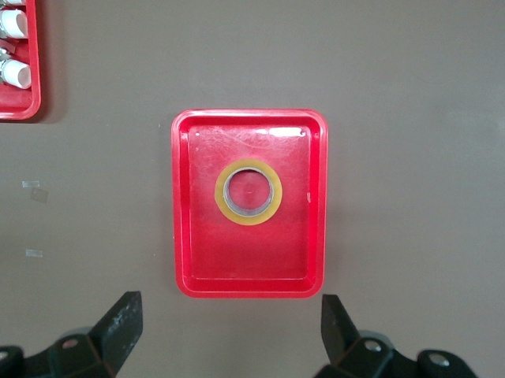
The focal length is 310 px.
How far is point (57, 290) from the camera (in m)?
0.581
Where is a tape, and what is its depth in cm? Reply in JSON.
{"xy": [246, 216], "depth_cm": 51.0}
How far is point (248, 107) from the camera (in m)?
0.541
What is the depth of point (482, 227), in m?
0.562
